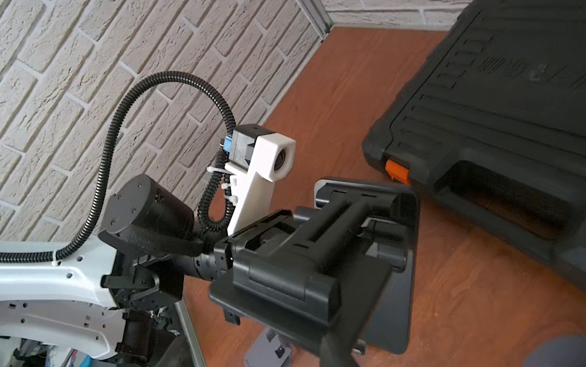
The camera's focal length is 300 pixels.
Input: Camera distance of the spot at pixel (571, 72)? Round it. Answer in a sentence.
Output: The spot at pixel (571, 72) sits about 33 centimetres away.
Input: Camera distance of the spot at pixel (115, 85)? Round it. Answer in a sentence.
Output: The spot at pixel (115, 85) sits about 62 centimetres away.
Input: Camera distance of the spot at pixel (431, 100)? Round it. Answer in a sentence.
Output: The spot at pixel (431, 100) sits about 40 centimetres away.
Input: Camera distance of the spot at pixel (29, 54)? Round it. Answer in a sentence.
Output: The spot at pixel (29, 54) sits about 52 centimetres away.
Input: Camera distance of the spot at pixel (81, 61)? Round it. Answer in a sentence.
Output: The spot at pixel (81, 61) sits about 57 centimetres away.
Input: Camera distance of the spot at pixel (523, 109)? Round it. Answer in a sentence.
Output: The spot at pixel (523, 109) sits about 34 centimetres away.
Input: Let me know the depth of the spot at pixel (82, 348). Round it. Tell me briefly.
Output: 43 centimetres.
